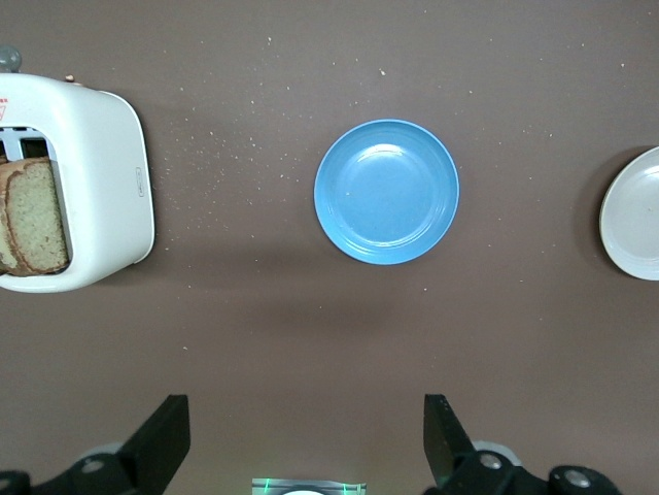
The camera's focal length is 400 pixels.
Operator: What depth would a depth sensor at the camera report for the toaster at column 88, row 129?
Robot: Roughly 16.2 in.
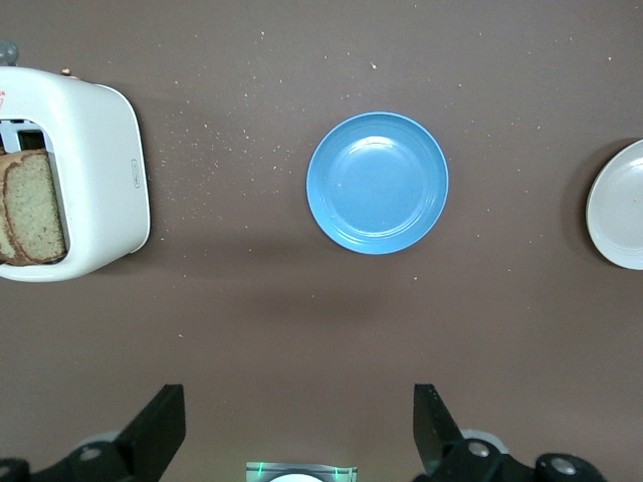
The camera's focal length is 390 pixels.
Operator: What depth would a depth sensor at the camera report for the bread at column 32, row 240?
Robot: Roughly 14.5 in.
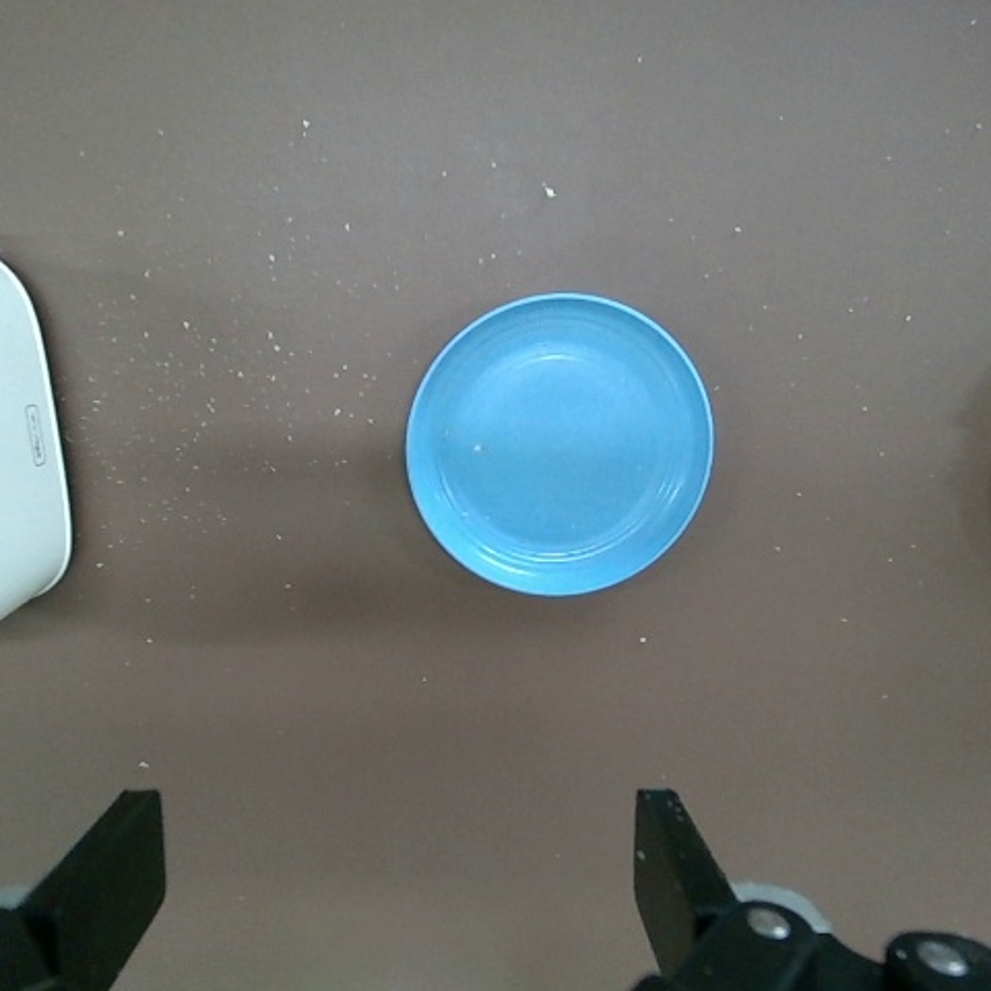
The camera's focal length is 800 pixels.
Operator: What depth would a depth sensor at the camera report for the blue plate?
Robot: Roughly 20.9 in.
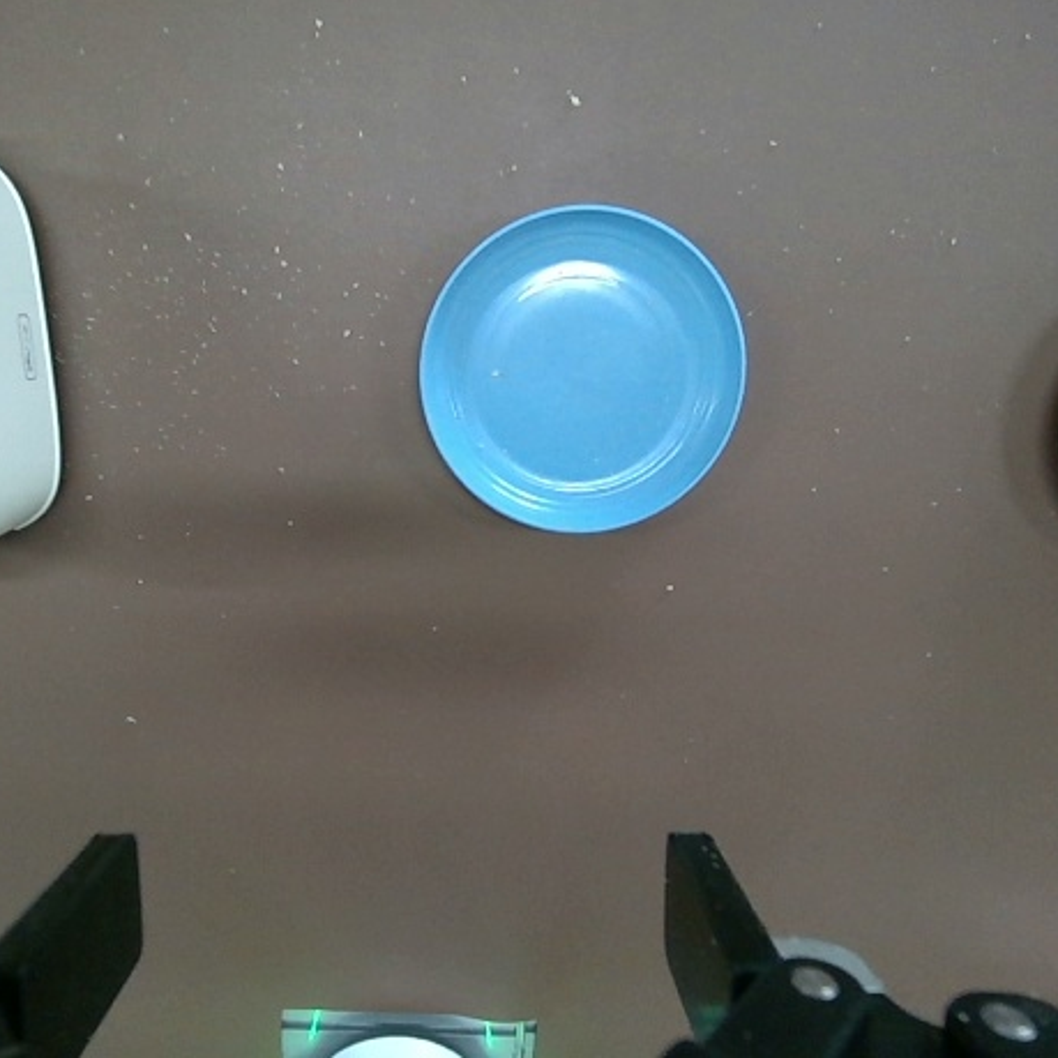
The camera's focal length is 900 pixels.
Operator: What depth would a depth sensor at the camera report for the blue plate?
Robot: Roughly 21.7 in.
